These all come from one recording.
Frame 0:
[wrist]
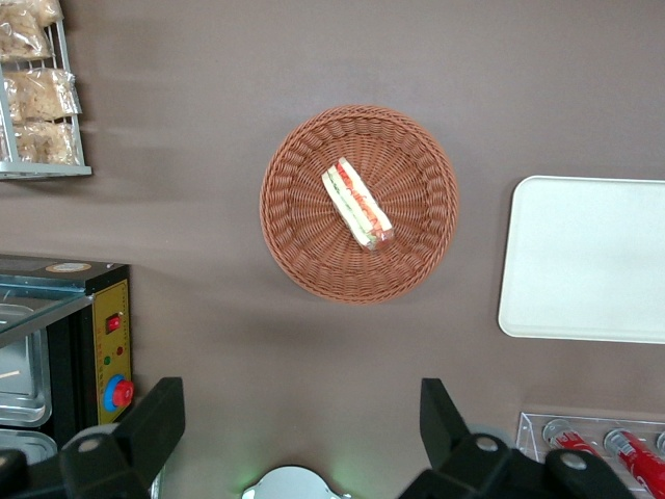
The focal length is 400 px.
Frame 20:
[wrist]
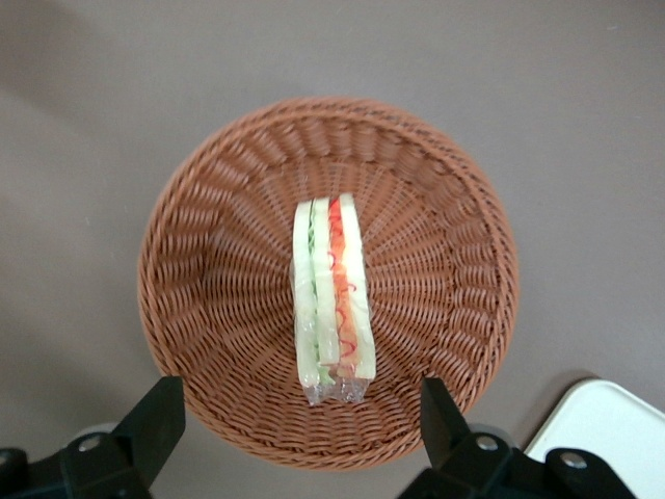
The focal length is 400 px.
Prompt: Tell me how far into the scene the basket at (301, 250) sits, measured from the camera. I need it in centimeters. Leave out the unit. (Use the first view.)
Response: 65.0

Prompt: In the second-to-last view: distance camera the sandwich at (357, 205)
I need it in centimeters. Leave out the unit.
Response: 55.0

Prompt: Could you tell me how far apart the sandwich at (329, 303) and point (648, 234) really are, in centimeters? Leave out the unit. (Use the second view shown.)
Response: 30.8

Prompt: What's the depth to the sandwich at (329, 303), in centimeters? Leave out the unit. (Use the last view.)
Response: 26.2

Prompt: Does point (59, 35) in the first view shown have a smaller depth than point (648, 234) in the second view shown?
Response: no

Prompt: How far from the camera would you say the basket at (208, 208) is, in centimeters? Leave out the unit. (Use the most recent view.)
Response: 33.1

